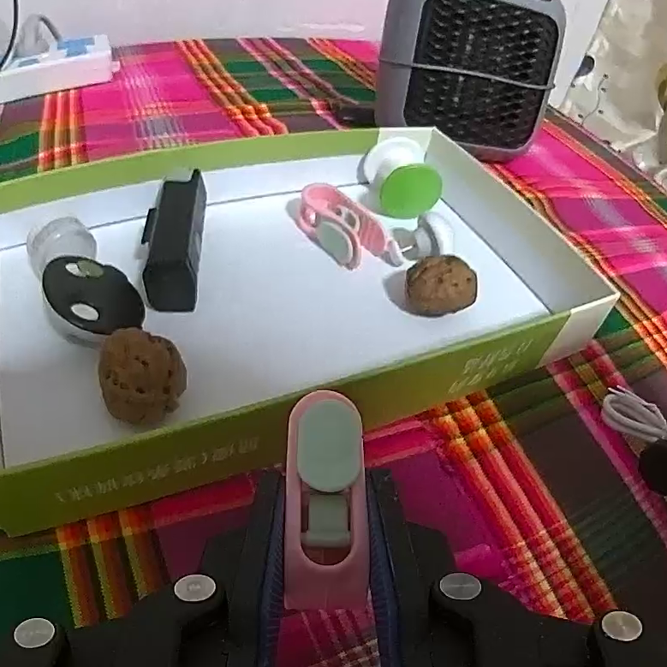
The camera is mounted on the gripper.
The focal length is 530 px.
Does moving the grey fan heater leftward, as the camera sees it, eat into the gap between it and the pink clip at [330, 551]? yes
If you slide a sheet of paper down over the printed photo from its top edge, which of the grey fan heater or the pink clip gets hidden first? the grey fan heater
Moving straight at a fixed speed, which of the pink clip or the grey fan heater would take the camera fewer seconds to touch? the pink clip
In the camera view, does sliding the grey fan heater toward the pink clip mean moving it left or right? left
To crop the pink clip out of the photo while keeping the grey fan heater, which edge should you trim from: top or bottom? bottom
